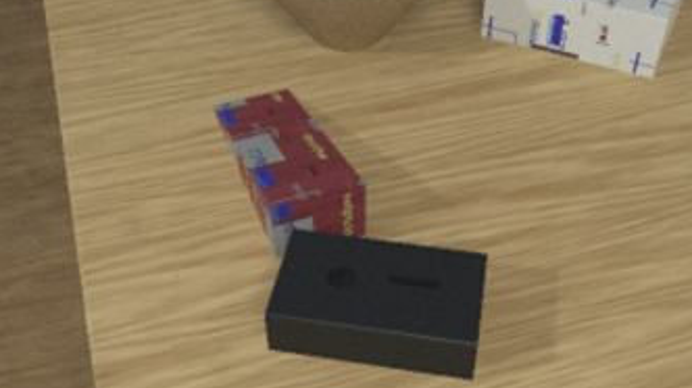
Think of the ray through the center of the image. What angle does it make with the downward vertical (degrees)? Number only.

47

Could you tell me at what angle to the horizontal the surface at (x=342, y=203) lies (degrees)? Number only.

90

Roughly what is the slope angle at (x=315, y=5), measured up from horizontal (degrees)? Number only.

61

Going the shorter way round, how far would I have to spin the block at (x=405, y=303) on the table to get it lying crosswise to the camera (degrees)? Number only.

11

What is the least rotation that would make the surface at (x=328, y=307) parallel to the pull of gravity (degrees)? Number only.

90

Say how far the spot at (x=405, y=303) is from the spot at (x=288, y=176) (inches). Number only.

3.8

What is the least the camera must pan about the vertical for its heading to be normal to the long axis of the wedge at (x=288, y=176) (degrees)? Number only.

70

